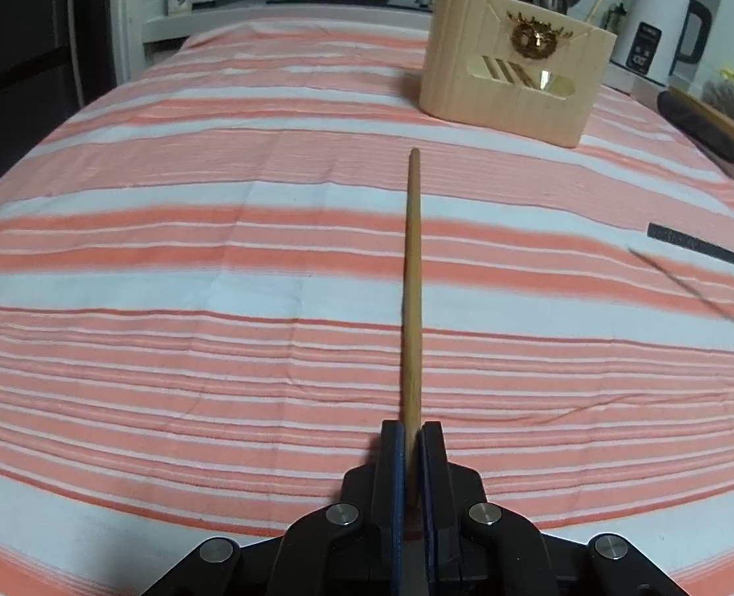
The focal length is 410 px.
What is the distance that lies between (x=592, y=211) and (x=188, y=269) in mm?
254

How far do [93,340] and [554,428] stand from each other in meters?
0.187

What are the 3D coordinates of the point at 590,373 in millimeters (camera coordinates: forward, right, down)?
(149, 93, 31)

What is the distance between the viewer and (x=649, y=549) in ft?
0.308

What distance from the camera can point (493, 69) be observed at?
0.981 feet

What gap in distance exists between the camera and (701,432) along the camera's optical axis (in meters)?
0.128

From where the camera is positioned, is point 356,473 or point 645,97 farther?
point 645,97

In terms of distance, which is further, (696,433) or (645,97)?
(645,97)

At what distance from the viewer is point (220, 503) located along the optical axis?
105 mm

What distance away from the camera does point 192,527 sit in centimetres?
9.8

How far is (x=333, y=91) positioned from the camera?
36.8 centimetres

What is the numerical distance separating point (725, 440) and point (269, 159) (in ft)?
1.008

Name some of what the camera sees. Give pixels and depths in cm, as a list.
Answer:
- cream utensil holder (510, 85): 30.6 cm
- wooden chopstick (413, 276): 18.1 cm

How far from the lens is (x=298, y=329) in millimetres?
156

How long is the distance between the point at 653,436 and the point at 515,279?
0.322 ft

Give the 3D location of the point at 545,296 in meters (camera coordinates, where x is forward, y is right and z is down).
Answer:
(0.181, 0.085, -0.002)

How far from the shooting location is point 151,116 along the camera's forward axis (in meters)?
0.318

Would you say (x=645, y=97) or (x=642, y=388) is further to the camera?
(x=645, y=97)
